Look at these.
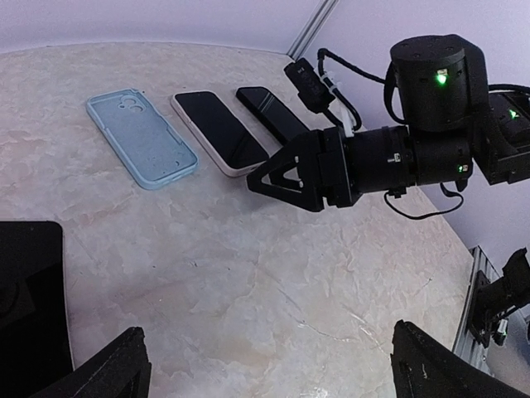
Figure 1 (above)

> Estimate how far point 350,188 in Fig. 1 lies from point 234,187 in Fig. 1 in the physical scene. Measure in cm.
14.1
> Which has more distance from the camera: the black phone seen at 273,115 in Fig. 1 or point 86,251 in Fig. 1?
black phone seen at 273,115 in Fig. 1
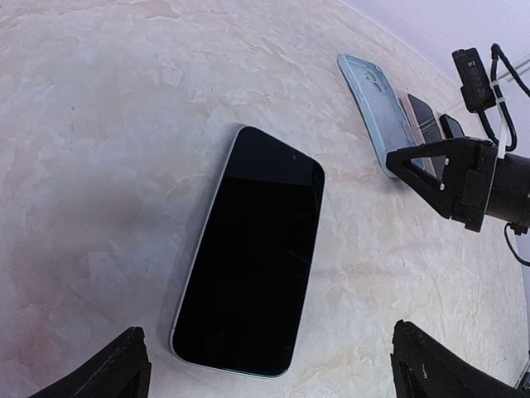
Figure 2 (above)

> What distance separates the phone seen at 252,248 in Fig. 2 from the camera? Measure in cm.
16.2
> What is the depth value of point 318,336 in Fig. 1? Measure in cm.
25.6
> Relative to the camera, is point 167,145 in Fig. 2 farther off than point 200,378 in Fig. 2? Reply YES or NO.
YES
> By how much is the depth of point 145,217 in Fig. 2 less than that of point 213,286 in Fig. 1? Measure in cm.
9.6
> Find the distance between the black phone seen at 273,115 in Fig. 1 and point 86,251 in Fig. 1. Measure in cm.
34.3
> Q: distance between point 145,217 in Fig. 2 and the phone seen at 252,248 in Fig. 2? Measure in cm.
6.2
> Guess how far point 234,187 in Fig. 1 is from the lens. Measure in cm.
32.7
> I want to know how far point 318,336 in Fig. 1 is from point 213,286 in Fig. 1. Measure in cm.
11.2
